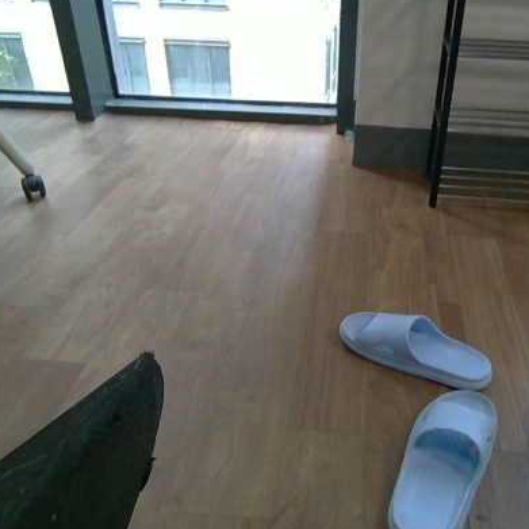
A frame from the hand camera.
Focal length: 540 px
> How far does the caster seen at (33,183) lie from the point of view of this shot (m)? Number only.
1.271
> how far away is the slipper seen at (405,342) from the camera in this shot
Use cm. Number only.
76.3
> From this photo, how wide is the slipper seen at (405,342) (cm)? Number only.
8.6
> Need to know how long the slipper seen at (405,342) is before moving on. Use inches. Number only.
8.9
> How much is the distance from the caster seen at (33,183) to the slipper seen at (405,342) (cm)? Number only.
100.0
